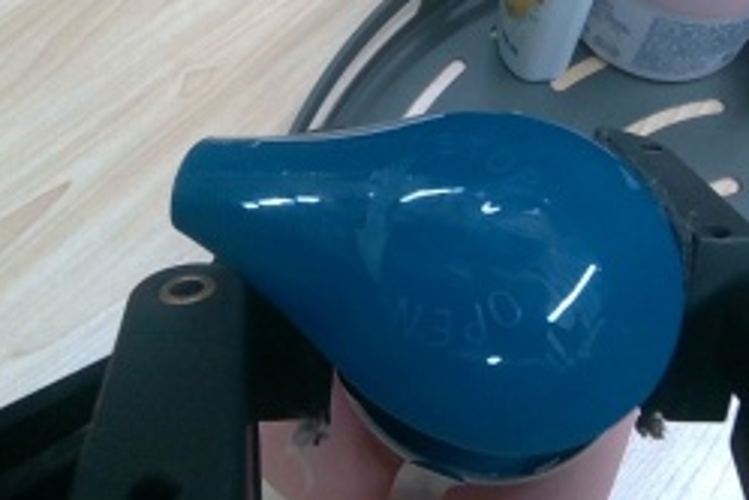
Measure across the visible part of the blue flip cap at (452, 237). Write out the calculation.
Actual span ~ 3.9 cm
Edge pixels: (332, 360), (562, 127)
Apparent span = sqrt((562 - 332)**2 + (360 - 127)**2) = 327 px
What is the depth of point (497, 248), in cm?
6.9
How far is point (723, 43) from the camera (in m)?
0.286
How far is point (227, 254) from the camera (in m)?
0.079
